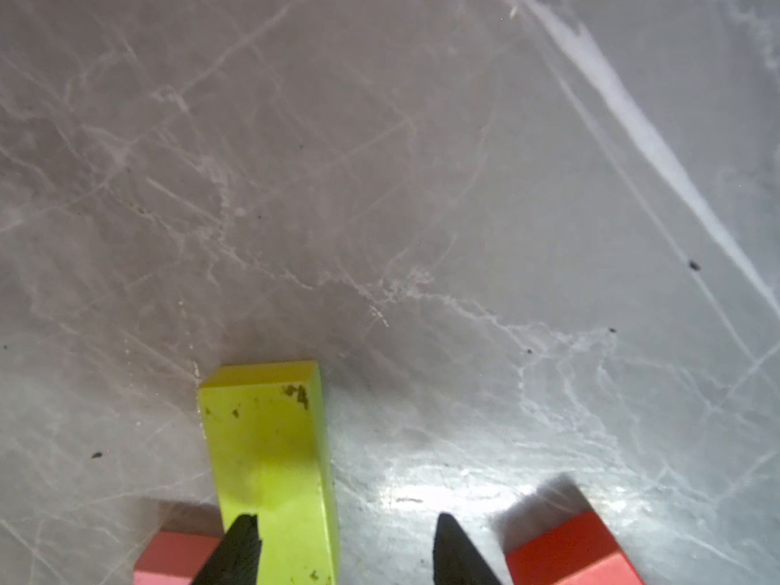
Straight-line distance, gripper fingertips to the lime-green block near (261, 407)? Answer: The straight-line distance between the gripper tips and the lime-green block near (261, 407) is 0.036m.
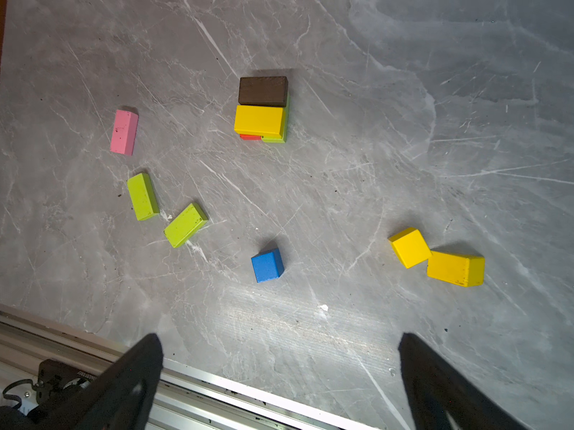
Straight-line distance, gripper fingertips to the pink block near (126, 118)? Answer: The straight-line distance between the gripper tips and the pink block near (126, 118) is 0.394m.
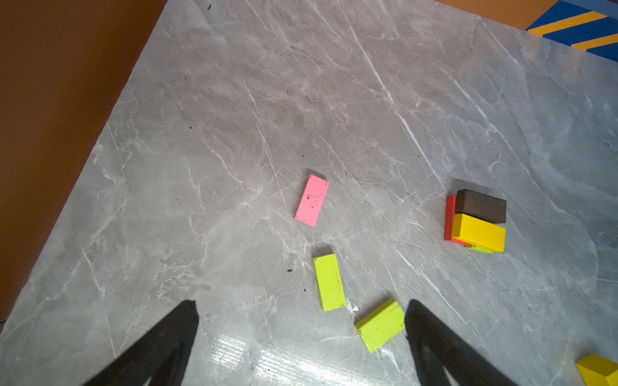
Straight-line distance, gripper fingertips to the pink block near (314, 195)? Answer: The straight-line distance between the gripper tips and the pink block near (314, 195) is 0.202m.
